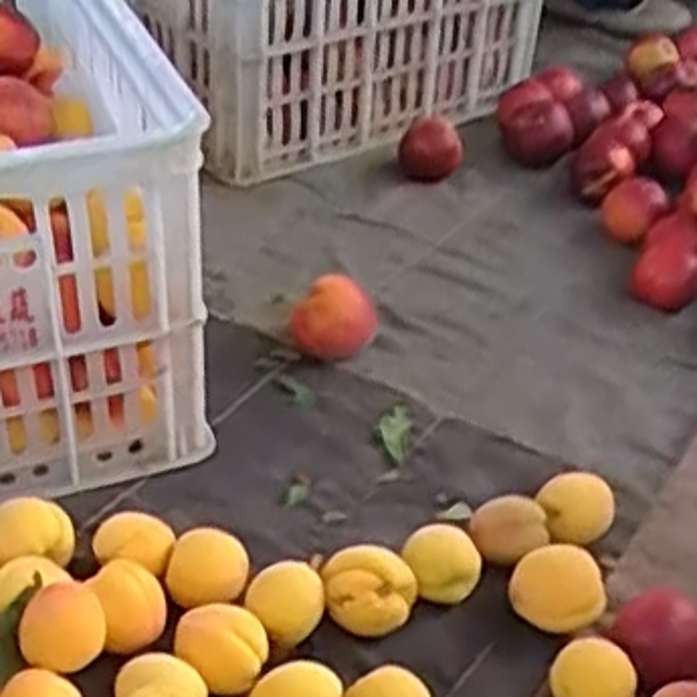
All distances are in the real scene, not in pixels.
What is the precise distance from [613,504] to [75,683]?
42.5cm

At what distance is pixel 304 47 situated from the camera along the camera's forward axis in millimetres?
1242

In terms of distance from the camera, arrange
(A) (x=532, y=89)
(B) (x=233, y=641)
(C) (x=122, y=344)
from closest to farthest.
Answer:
1. (B) (x=233, y=641)
2. (C) (x=122, y=344)
3. (A) (x=532, y=89)

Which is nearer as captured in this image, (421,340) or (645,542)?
(645,542)

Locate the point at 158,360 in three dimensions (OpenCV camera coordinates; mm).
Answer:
(-143, 9, 868)

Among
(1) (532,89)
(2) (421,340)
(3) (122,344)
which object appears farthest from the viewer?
(1) (532,89)

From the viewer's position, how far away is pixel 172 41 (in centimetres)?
127.8

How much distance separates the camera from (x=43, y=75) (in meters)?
1.01

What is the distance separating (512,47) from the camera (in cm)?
143.2

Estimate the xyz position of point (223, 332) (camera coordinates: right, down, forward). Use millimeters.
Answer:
(-115, -14, 1065)

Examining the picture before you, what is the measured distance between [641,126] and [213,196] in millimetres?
498

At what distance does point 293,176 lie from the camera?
131.2cm

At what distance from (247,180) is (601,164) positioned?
0.39m

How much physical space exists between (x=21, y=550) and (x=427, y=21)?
0.81m

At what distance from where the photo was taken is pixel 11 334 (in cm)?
80.1

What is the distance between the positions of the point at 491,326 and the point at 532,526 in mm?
281

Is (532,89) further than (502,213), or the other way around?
(532,89)

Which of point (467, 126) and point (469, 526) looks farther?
point (467, 126)

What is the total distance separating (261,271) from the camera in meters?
1.16

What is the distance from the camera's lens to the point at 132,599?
76.2cm

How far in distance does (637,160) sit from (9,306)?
78.5 centimetres

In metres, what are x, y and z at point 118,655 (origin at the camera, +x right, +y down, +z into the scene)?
(-0.150, 0.200, 0.743)

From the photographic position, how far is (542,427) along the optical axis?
1.02 metres
